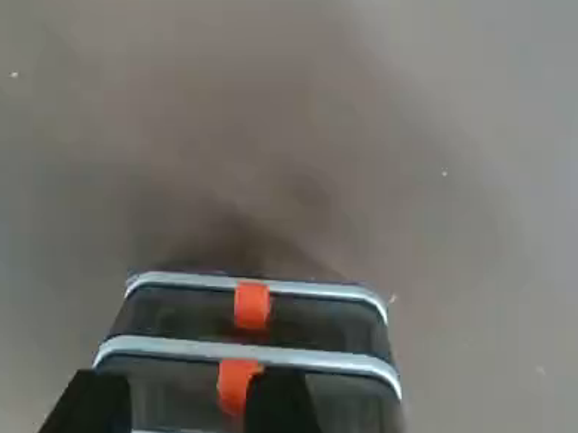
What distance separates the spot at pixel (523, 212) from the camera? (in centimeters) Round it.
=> 26 centimeters.
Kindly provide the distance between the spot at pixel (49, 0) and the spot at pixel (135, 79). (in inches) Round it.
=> 2 inches.
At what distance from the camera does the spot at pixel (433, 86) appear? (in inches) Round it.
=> 9 inches.
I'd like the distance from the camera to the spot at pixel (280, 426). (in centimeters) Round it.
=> 12 centimeters.
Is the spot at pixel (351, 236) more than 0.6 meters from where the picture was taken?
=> No.
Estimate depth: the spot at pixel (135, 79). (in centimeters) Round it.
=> 24 centimeters.
